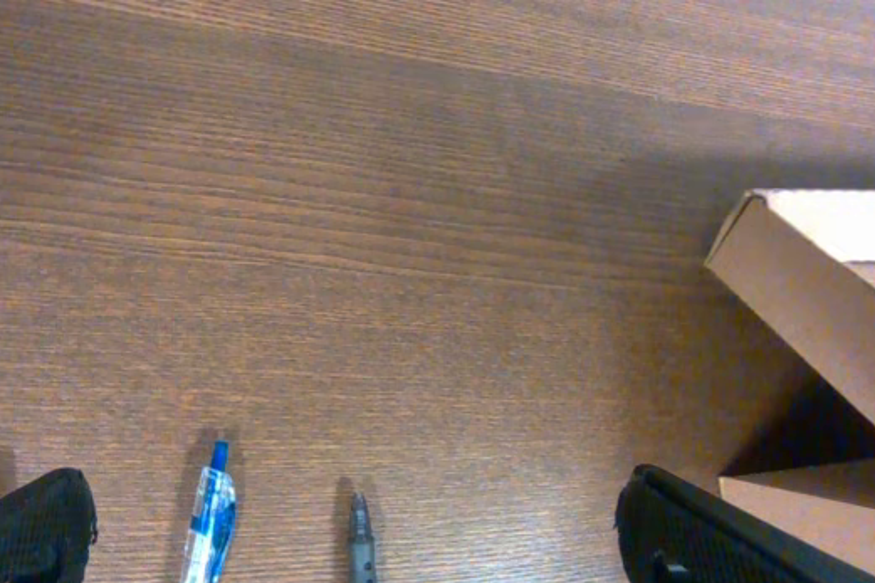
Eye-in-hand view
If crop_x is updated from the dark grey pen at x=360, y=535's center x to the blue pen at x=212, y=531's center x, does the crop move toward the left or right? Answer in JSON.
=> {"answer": "left"}
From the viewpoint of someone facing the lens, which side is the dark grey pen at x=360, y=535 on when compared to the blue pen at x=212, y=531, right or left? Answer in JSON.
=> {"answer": "left"}
